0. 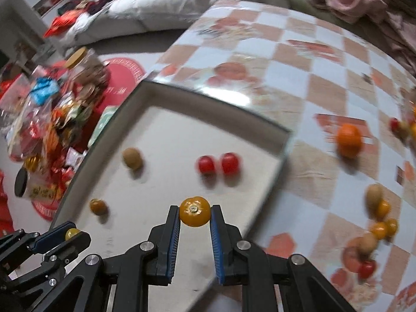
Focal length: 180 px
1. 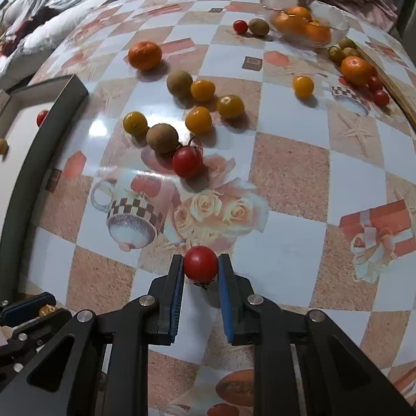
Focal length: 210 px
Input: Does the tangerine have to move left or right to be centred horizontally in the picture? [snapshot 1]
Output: right
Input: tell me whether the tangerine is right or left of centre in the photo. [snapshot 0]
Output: right
